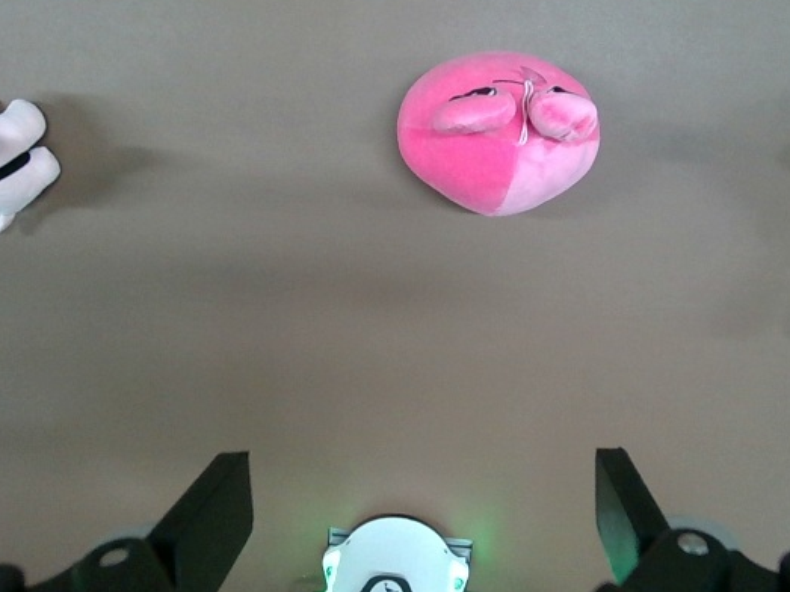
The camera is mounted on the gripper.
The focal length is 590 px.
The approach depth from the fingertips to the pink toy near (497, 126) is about 30.6 cm.
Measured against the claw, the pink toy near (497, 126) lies right.
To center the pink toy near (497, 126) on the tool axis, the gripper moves 4.1 cm right and 11.8 cm up.
